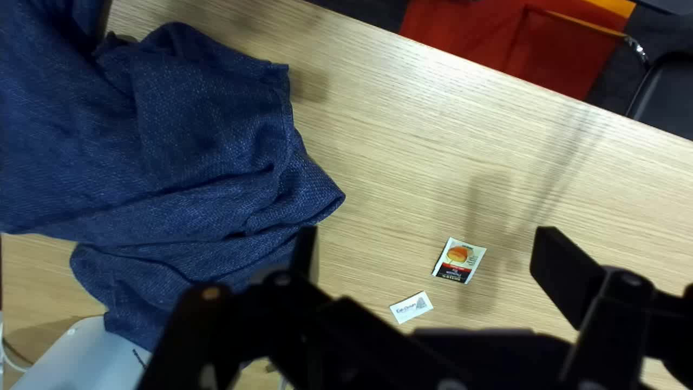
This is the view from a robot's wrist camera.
Check whether the distance from the camera to the spot at pixel <234, 79> exceeds 22 cm. Return a boolean.
Answer: true
Find the depth of the spot at pixel <426, 121>. Roughly is fine.
Answer: 48 cm or so.
Find the depth of the spot at pixel <552, 48>. Roughly is fine.
Answer: That's 112 cm.
Could you check if the spot at pixel <367, 105> is closer to the camera than 100 cm? Return a boolean.
Answer: true
Need the closer of the spot at pixel <215, 293> and the spot at pixel <469, 322> to the camera.
Answer: It looks like the spot at pixel <215, 293> is nearer.
